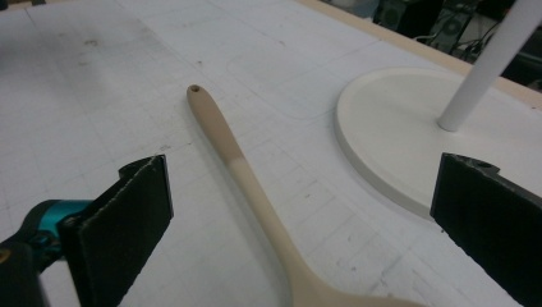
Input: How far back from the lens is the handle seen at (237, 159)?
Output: 0.216 m
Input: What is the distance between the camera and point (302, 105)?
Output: 0.287 m
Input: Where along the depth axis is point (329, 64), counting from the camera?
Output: 0.349 m
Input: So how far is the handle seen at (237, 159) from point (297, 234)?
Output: 0.072 m
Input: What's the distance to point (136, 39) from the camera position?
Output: 0.378 m
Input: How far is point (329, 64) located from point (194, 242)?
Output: 0.268 m
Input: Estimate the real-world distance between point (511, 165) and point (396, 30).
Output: 1.443 m
